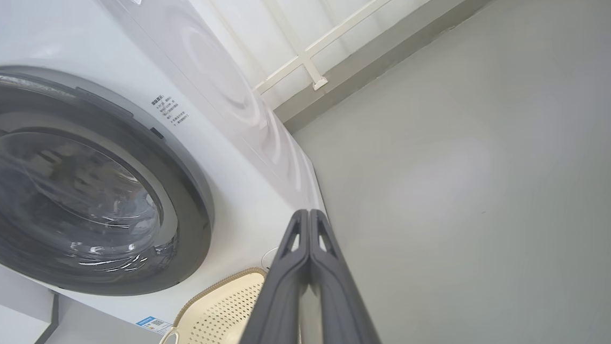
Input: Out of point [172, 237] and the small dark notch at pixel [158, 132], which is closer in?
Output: Pretty sure it's the small dark notch at pixel [158, 132].
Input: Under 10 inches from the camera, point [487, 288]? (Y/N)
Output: N
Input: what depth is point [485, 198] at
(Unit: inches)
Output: It's about 22.0 inches away.
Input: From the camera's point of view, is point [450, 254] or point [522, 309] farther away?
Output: Point [450, 254] sits farther back.
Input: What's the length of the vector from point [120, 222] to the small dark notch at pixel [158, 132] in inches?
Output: Looks like 13.2 inches.
